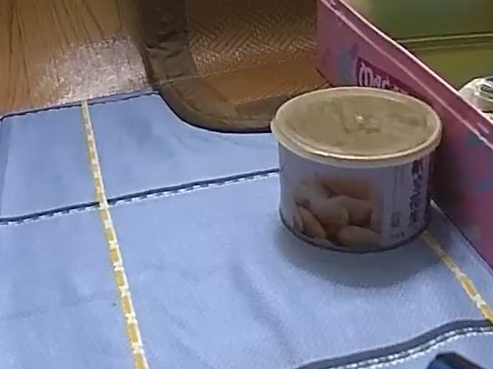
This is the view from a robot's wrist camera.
Is the round can at (x=353, y=165) over 17cm wide? Reply YES or NO.
=> NO
hey, quick one: which side does the round can at (x=353, y=165) need to scoot toward to be centred horizontally in the picture?
=> left
